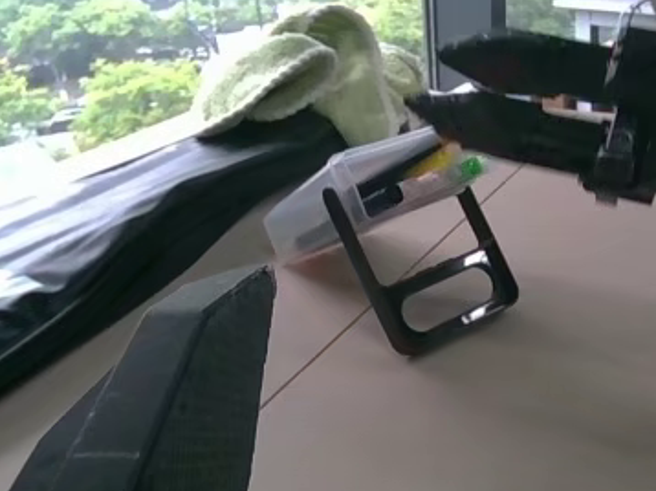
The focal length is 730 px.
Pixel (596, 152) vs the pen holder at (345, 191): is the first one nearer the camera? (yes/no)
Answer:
yes
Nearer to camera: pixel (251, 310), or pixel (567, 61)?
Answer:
pixel (251, 310)
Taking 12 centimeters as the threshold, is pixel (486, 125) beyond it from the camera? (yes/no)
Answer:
yes
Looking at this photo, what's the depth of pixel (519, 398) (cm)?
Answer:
31.1
